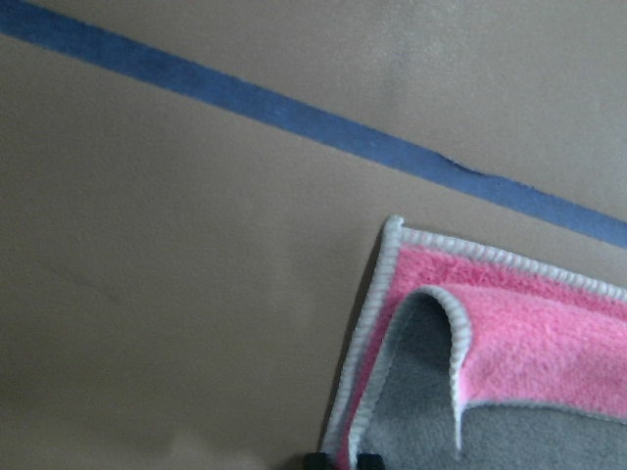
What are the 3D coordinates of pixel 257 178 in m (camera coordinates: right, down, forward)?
(-0.018, -0.019, 0.143)

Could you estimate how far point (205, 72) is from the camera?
13.6cm

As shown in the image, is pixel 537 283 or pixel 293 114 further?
pixel 537 283

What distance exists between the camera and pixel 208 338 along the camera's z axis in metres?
0.145

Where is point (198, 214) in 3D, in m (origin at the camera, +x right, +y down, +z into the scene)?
(-0.036, -0.007, 0.140)

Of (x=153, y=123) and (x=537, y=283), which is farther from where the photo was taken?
(x=537, y=283)

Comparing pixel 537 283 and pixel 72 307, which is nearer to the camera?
pixel 72 307

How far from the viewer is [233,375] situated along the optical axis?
148mm

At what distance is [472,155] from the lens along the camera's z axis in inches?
6.38

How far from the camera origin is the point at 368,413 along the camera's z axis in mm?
154

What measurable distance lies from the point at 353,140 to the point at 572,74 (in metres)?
0.090

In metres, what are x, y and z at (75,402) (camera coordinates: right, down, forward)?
(-0.071, 0.050, 0.136)

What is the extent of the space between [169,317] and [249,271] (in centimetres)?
2.8

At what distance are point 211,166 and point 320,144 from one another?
1.40 inches

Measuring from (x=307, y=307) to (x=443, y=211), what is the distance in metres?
0.059

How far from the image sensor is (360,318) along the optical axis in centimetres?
15.6

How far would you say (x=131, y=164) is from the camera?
133mm

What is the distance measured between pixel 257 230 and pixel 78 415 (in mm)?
77

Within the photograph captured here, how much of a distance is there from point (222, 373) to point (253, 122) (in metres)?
0.080

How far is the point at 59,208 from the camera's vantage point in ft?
0.426

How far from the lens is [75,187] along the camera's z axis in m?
0.130
